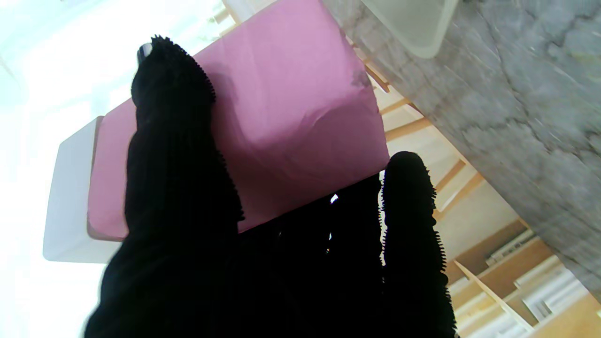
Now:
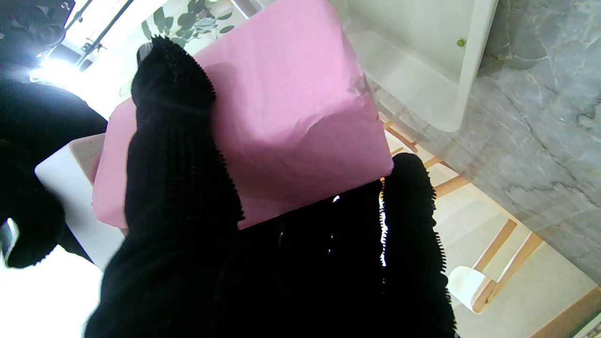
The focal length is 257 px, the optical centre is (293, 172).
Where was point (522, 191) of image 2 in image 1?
[478, 131]
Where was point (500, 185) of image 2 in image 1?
[459, 125]
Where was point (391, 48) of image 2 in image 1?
out of view
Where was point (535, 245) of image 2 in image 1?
[476, 183]
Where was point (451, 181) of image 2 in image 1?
[415, 123]
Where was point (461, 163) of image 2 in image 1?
[428, 104]
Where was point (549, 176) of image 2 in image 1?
[505, 112]
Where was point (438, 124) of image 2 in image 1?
[417, 49]
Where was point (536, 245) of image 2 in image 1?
[478, 183]
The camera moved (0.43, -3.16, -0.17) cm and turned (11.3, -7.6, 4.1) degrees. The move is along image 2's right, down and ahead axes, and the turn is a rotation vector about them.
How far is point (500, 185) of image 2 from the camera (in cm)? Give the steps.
In image 1: (459, 125)
Lens distortion: small
Corrected for the turn = (459, 125) rotated by (-11.3, 7.6, -4.1) degrees = (505, 160)
Parallax in y = 160 − 185 = -25 px
Pixels from centre = 160 − 172 = -12 px
Depth = (focal length × move down − pixels from centre × move ahead) / parallax = (257 × (-3.16) − (-12) × (-0.17)) / (-25) = (-812.12 − 2.04) / (-25) = -814.16 / (-25) = 32.6 cm
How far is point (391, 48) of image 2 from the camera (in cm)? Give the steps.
In image 1: out of view, so can't triangulate
Depth ≈ 28.6 cm
